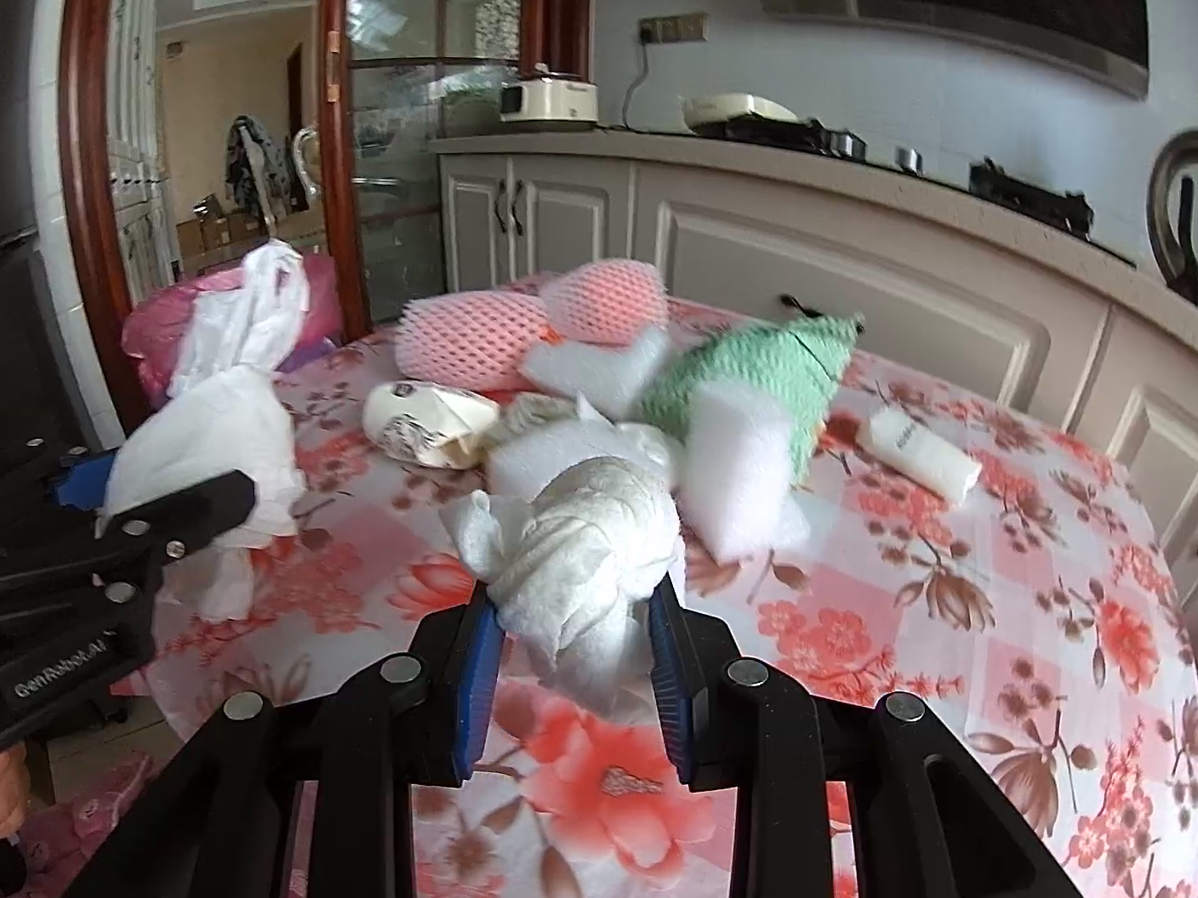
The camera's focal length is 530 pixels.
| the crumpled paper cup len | 8.1 cm |
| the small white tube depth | 30.3 cm |
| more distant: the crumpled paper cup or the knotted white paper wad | The crumpled paper cup |
